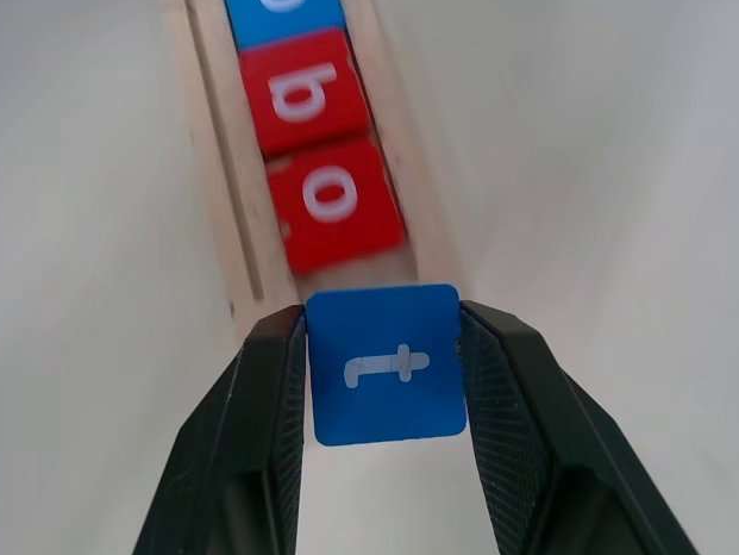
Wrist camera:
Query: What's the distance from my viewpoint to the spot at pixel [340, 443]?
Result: 10.0 centimeters
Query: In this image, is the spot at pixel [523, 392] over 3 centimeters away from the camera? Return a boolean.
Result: true
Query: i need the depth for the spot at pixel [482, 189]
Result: 14.2 centimeters
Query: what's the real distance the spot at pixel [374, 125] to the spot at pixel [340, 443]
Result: 8.5 centimeters
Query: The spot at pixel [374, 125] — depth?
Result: 13.3 centimeters
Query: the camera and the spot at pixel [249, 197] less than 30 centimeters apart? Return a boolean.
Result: true
